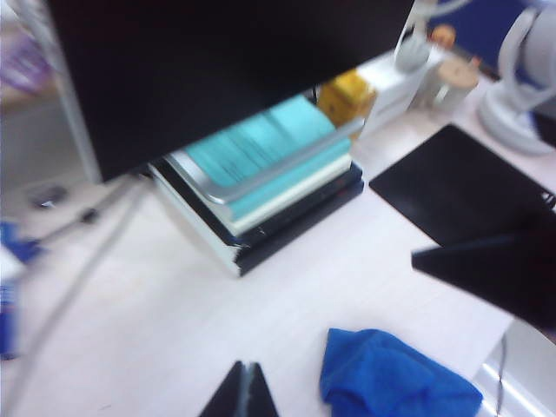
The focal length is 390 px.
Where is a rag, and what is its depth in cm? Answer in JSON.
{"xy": [391, 378], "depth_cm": 48.1}
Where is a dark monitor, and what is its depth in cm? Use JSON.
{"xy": [227, 70], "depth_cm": 41.1}
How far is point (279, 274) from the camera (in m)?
0.595
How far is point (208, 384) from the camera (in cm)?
49.0
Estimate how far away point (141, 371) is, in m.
0.485
